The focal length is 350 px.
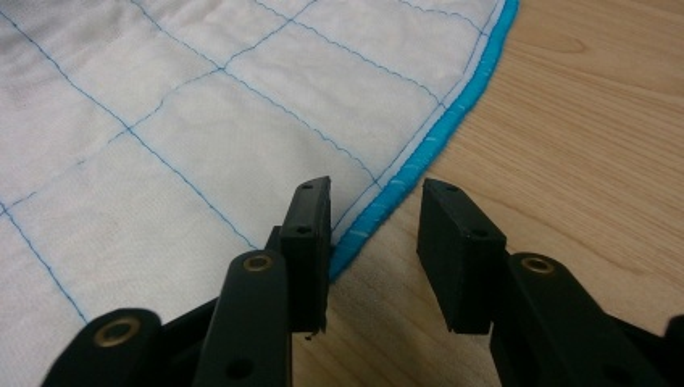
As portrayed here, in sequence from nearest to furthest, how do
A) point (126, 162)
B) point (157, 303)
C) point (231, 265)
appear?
point (231, 265), point (157, 303), point (126, 162)

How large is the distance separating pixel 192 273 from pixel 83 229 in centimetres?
4.2

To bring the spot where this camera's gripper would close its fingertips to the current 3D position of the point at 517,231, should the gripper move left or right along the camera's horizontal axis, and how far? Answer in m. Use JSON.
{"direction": "right", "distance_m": 0.048}

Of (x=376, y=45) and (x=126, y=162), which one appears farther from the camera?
(x=376, y=45)

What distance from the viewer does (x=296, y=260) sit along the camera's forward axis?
72 mm

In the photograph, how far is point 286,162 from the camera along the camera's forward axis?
0.126m

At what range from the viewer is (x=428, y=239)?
89mm

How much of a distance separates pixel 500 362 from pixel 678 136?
12.5cm

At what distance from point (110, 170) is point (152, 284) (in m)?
0.050

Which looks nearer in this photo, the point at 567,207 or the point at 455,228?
the point at 455,228

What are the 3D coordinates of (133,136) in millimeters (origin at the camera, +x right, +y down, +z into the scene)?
(-80, -22, 134)

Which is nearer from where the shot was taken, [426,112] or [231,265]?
[231,265]

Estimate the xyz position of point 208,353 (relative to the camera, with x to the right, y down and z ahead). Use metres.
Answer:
(-0.019, 0.023, 0.049)

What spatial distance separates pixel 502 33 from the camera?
16.2cm

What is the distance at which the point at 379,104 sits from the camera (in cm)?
14.1

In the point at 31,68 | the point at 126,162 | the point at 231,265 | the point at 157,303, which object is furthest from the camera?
the point at 31,68

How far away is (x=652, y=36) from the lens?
16.1 centimetres

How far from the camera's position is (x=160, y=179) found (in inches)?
4.87

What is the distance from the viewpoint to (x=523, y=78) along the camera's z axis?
148mm

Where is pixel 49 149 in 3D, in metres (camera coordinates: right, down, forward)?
(-0.111, -0.017, 0.132)

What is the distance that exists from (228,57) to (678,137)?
0.602 feet

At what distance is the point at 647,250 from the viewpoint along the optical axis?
108mm

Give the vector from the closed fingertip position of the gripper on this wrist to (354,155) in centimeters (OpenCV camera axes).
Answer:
(-0.4, -2.0, 1.5)

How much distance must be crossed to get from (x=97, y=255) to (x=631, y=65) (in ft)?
0.724

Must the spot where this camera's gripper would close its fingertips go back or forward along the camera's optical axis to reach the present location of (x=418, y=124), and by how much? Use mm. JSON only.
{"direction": "forward", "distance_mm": 23}

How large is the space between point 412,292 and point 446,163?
0.161 ft

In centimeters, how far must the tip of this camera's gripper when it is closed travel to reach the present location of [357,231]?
0.7
